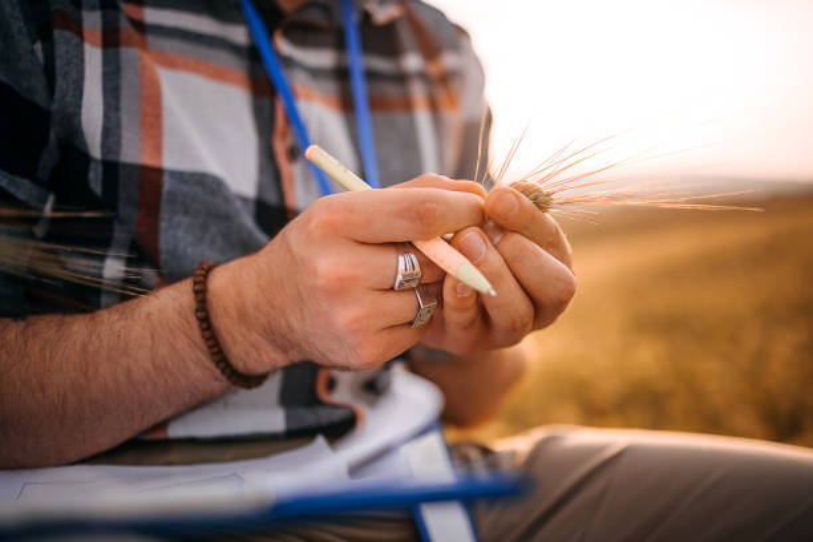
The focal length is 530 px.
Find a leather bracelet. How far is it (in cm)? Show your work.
Location: (211, 335)
Opposite edges: (193, 275), (241, 387)
Size in pixels = √((241 - 193)² + (387 - 275)²) = 122 px
Real size ≈ 6.8 cm
Distance from the camera = focal length × real size / size in pixels = 530 × 6.8 / 122 = 29.5 cm
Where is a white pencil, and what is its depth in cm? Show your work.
Location: (424, 246)
Opposite edges: (308, 148), (496, 294)
Size in pixels = √((496 - 308)² + (294 - 148)²) = 238 px
Real size ≈ 11.9 cm
Distance from the camera = focal length × real size / size in pixels = 530 × 11.9 / 238 = 26.5 cm
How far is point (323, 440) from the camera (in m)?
0.376
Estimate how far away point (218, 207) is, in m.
0.364
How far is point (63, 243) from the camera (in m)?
0.331
